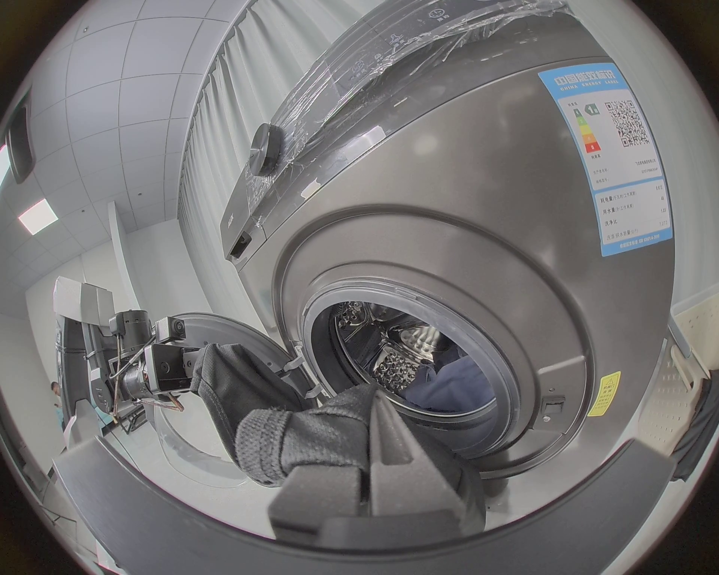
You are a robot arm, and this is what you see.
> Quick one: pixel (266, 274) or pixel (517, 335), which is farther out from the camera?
pixel (266, 274)
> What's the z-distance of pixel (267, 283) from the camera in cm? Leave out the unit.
30.7
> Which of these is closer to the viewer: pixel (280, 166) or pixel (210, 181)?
pixel (280, 166)
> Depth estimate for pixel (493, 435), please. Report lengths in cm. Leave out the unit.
16.0
